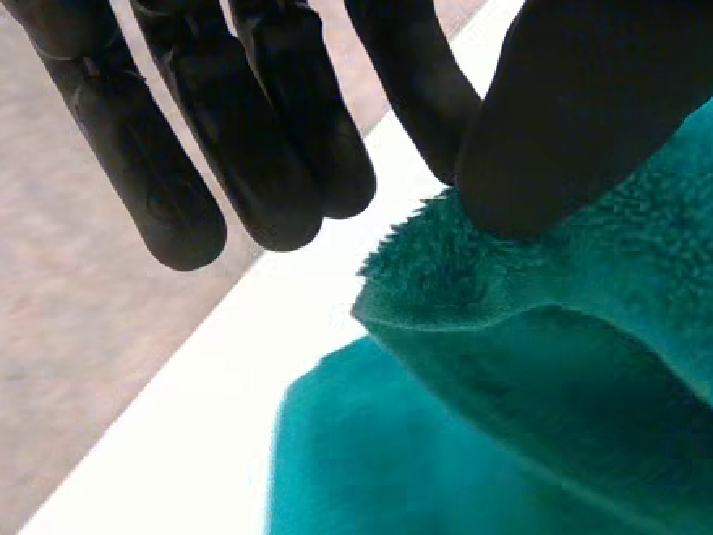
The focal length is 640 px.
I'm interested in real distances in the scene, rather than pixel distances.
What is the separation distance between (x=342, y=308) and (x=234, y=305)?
0.21 meters

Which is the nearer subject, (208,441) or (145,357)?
(208,441)

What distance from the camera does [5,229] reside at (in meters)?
0.57

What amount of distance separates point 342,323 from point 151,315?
11.13 inches

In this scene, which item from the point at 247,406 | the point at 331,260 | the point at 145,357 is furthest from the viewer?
the point at 145,357

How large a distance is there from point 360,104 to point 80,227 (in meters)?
0.33

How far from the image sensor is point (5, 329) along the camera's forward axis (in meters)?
0.57

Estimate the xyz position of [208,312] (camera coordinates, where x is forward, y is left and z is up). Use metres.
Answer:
(0.662, 0.154, -0.046)

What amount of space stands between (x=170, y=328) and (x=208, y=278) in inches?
2.48

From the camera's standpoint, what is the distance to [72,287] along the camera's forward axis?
599 mm

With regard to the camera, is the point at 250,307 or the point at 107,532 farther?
the point at 250,307

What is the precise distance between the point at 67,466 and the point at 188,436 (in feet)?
0.68

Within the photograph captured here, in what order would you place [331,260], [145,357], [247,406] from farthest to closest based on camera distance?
1. [145,357]
2. [331,260]
3. [247,406]

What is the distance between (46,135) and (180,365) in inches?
9.72

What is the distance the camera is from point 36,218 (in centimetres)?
58.1

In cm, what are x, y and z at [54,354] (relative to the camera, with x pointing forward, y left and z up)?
(59.5, 28.4, -8.1)

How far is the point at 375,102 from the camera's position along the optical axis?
2.416 ft

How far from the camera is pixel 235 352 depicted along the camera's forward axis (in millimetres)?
532

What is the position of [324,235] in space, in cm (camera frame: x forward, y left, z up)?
(58.4, 2.9, 2.9)

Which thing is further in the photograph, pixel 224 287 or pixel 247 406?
pixel 224 287

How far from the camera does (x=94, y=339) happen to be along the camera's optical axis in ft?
2.01

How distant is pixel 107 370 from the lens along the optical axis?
2.031 ft

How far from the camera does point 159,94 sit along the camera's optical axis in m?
0.62
